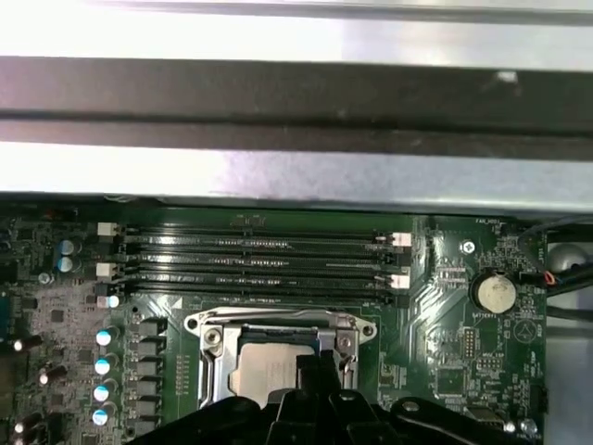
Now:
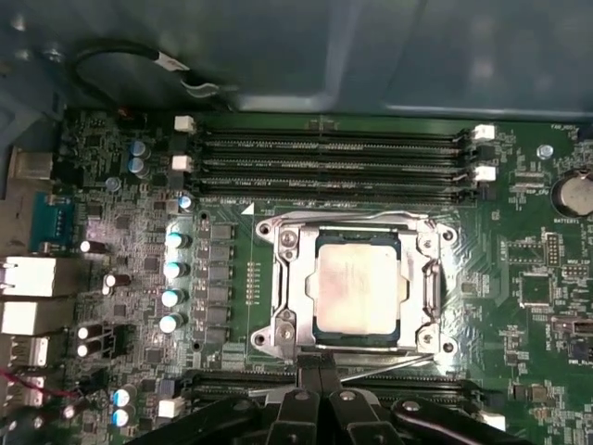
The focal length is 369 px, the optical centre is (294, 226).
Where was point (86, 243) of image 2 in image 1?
[20, 343]
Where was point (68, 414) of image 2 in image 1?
out of view
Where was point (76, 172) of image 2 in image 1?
[8, 270]
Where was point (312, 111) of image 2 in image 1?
[238, 206]
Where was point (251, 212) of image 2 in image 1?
[179, 307]
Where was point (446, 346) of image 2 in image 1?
hidden
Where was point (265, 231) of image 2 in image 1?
[192, 325]
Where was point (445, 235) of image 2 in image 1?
[365, 330]
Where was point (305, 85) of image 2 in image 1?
hidden
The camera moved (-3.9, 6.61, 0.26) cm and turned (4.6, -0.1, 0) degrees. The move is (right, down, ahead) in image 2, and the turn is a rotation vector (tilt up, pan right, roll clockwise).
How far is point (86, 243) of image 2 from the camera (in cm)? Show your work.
In image 1: (20, 343)
Lens distortion: small
With the camera's turn undone = (20, 343) rotated by (-4.6, 0.1, 0) degrees = (13, 376)
Parallax in y = 376 - 243 = 133 px
Pixels from centre = 376 - 226 = 150 px
Depth = (focal length · move down - pixels from centre · move ahead) / parallax = (369 · 6.61 - 150 · 0.26) / 133 = (2439.09 - 39) / 133 = 2400.09 / 133 = 18.0 cm
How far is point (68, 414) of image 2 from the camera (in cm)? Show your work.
In image 1: out of view, so can't triangulate
Estimated depth ≈ 17.1 cm
